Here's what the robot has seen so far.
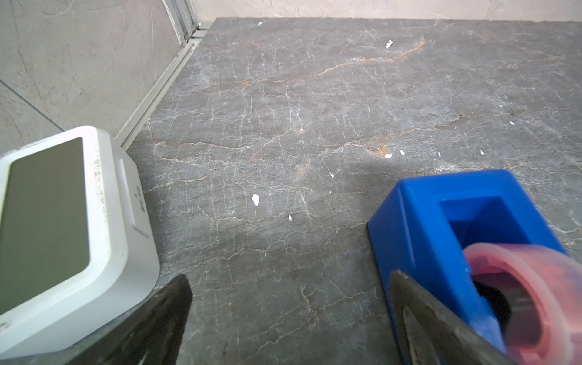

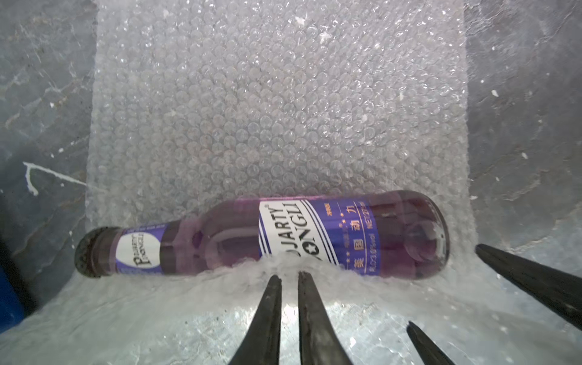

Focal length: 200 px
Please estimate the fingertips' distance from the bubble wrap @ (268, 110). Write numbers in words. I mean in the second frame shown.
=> twelve centimetres
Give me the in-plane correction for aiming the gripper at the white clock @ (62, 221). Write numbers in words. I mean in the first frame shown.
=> left by fourteen centimetres, up by one centimetre
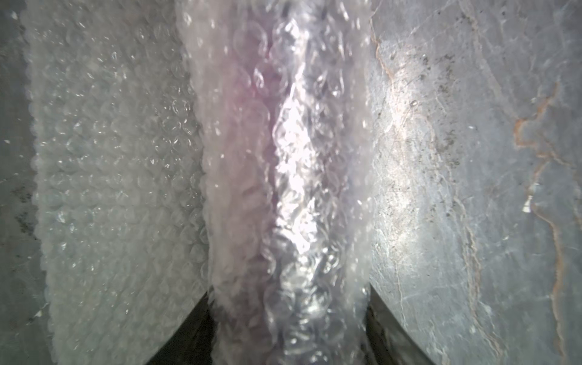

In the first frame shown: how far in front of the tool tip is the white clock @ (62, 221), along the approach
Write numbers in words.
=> four centimetres
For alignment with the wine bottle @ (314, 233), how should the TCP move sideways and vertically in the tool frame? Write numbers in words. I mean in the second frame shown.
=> right by one centimetre, up by two centimetres
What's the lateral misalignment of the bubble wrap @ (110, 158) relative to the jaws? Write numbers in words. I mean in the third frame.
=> left by eleven centimetres
